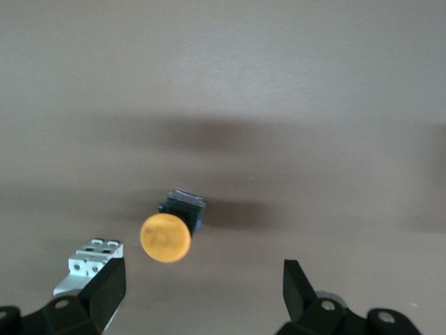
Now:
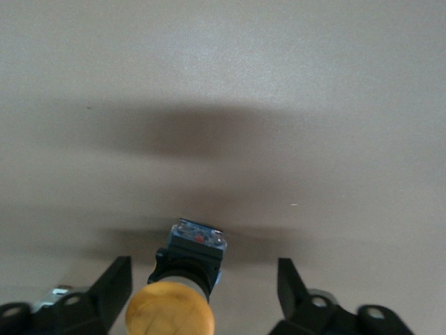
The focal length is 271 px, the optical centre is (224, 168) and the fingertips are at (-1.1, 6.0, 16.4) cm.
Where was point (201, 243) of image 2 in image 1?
[187, 202]
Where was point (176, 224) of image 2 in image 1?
[172, 192]
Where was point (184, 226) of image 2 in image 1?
[177, 193]
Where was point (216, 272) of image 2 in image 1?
[196, 218]
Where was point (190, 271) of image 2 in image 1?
[180, 214]
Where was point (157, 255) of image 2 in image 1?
[159, 207]
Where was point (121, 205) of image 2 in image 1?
[138, 182]
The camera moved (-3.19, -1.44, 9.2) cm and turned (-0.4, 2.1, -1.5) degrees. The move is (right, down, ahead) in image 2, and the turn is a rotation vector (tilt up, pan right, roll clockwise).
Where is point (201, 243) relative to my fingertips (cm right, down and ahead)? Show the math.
Match in image 1: (187, 202)
Lens distortion: small
Corrected for the turn = (187, 202) rotated by (0.4, -2.1, 1.5) degrees = (176, 199)
Shift in y = 199 - 243 = -44 px
Pixels from centre = 199 - 168 = 31 px
Depth = (focal length · move down - pixels from centre · move ahead) / shift = (271 · (-1.44) - 31 · 9.2) / (-44) = (-390.24 - 285.2) / (-44) = -675.44 / (-44) = 15.4 cm
Right of the camera = (x - centre x) · depth / focal length = (201 - 224) · 15.4 / 271 = -1.3 cm
Down from the camera = (y - centre y) · depth / focal length = (243 - 168) · 15.4 / 271 = 4.3 cm
From the fingertips = (right, down, depth) - fingertips = (-1.3, 4.3, 15.4) - (-1.1, 6.0, 16.4) = (-0.2, -1.7, -1.0) cm
If I closed now, would that point be between the fingertips? no
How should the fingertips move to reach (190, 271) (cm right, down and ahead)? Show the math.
Match in image 1: (180, 214)
Lens distortion: small
Corrected for the turn = (180, 214) rotated by (0.4, -2.1, 1.5) degrees = (169, 211)
Shift in y = 211 - 271 = -60 px
Pixels from centre = 211 - 168 = 43 px
Depth = (focal length · move down - pixels from centre · move ahead) / shift = (271 · (-1.44) - 43 · 9.2) / (-60) = (-390.24 - 395.6) / (-60) = -785.84 / (-60) = 13.1 cm
Right of the camera = (x - centre x) · depth / focal length = (190 - 224) · 13.1 / 271 = -1.6 cm
Down from the camera = (y - centre y) · depth / focal length = (271 - 168) · 13.1 / 271 = 5.0 cm
From the fingertips = (right, down, depth) - fingertips = (-1.6, 5.0, 13.1) - (-1.1, 6.0, 16.4) = (-0.5, -1.0, -3.3) cm
If I closed now, would that point be between the fingertips? maybe
